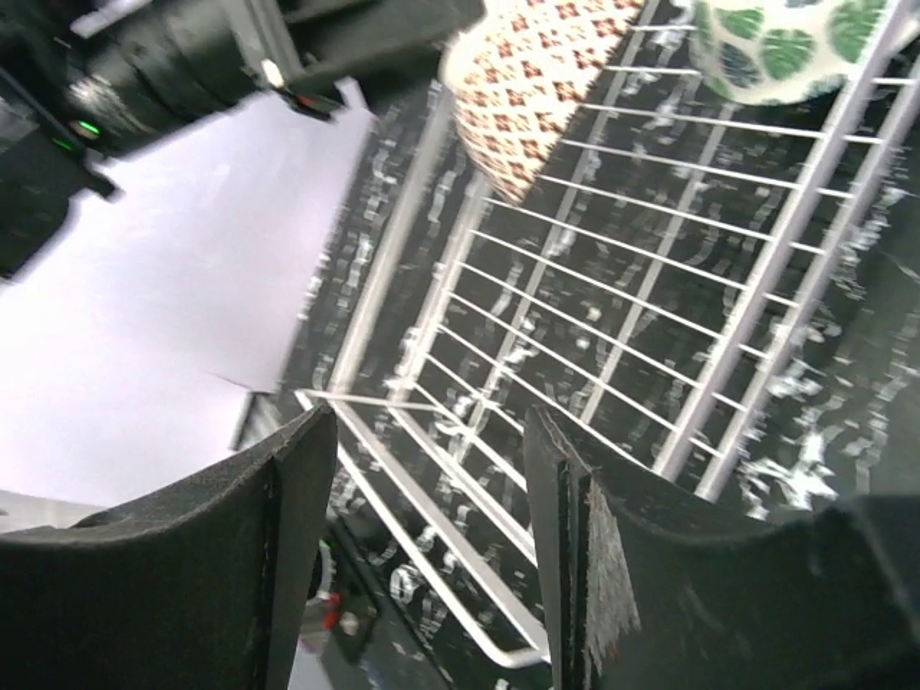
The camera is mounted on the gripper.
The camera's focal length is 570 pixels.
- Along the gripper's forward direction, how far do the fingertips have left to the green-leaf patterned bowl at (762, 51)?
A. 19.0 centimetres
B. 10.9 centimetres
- A.
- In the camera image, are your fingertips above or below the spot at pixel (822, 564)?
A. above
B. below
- A.
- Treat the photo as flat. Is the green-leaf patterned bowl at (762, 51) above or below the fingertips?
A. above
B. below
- A.
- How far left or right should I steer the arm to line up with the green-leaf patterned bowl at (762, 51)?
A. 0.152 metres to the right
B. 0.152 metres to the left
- A.
